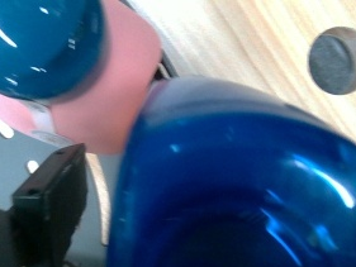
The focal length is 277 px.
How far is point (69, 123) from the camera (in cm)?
9.5
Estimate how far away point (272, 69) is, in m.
0.200
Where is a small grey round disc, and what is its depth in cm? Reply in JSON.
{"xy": [341, 59], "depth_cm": 20.7}
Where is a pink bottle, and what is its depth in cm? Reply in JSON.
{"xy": [112, 106], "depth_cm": 9.4}
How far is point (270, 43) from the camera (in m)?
0.199
